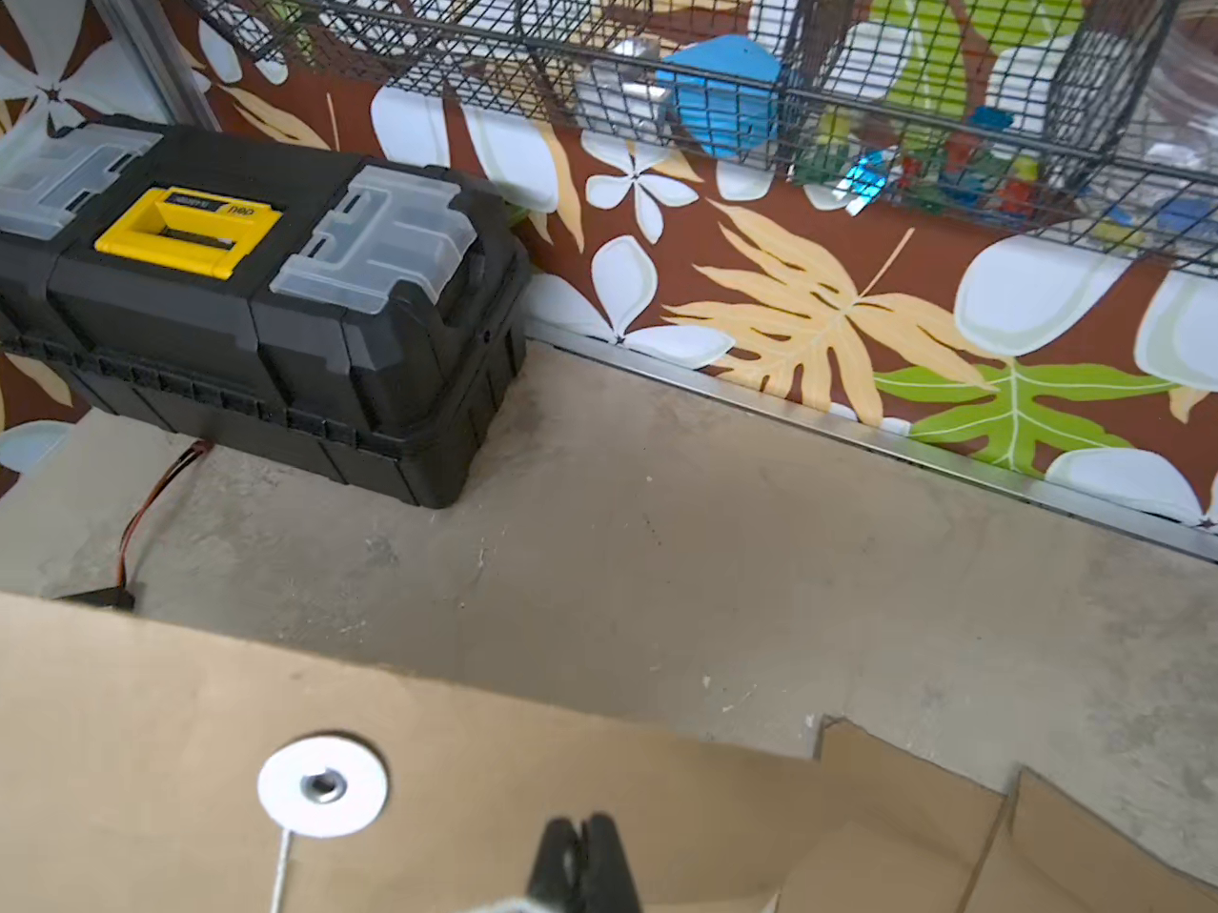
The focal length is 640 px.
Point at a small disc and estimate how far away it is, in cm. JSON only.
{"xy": [325, 773], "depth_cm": 12.3}
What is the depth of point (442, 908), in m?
0.144
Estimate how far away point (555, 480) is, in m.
0.547
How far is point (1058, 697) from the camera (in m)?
0.434
